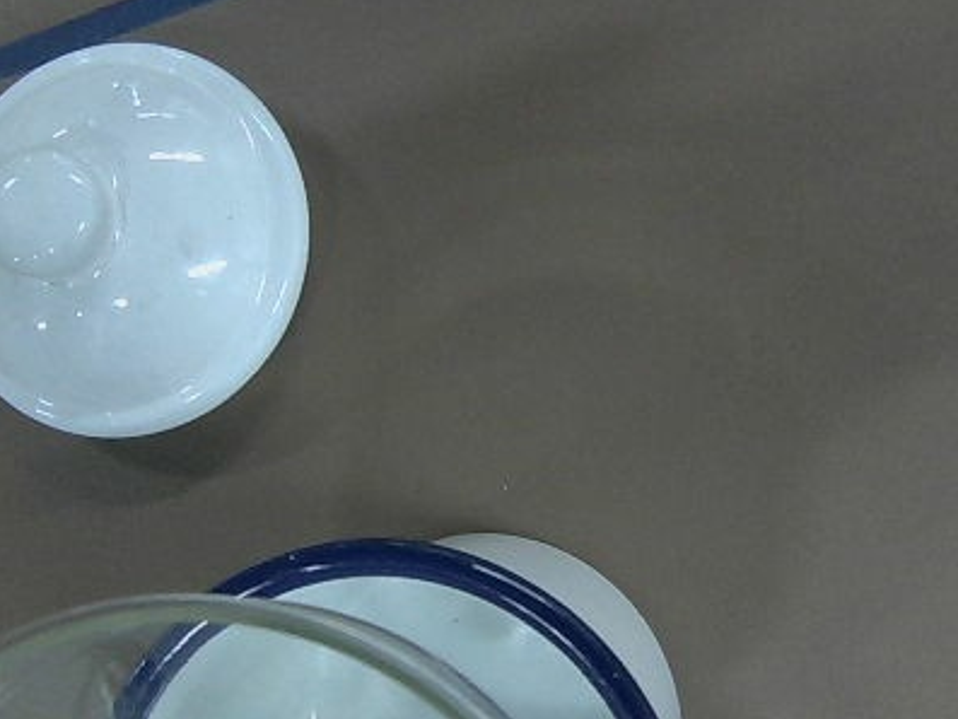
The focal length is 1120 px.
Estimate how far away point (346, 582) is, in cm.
20.3
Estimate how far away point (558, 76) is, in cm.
27.4
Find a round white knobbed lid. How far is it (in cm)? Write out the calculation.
Location: (126, 228)
Opposite edges: (121, 44), (121, 435)
Size in the image = 435 - 44 = 391 px
Real size ≈ 9.8 cm
Distance from the camera = focal length * real size / size in the image = 1120 * 9.8 / 391 = 28.1 cm
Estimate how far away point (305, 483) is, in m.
0.281
